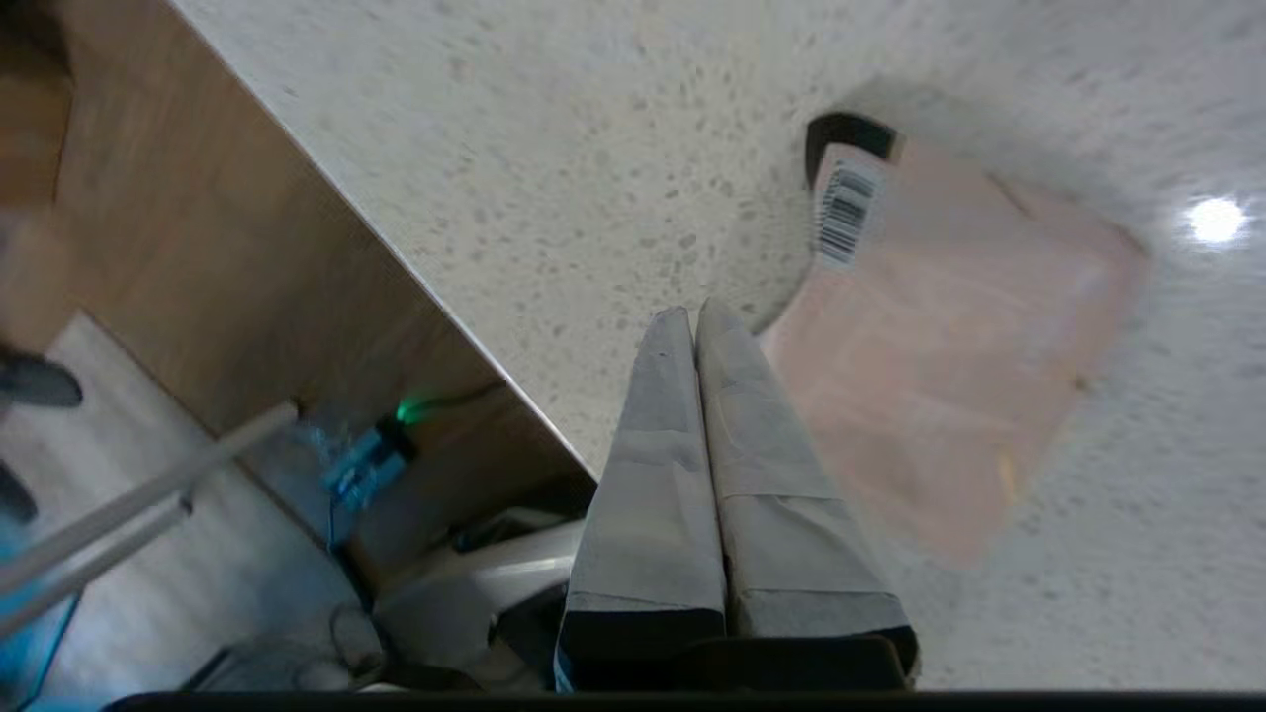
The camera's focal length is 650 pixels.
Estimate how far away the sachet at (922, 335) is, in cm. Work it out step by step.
True size ≈ 8.4 cm
Opposite edges: (804, 275), (1069, 411)
Size in the image = √((1069 - 804)² + (411 - 275)²) = 298 px
Distance = focal length · true size / size in the image = 650 · 8.4 / 298 = 18.3 cm
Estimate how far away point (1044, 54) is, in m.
0.154
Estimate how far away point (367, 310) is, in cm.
110.9
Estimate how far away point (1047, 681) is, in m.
0.217
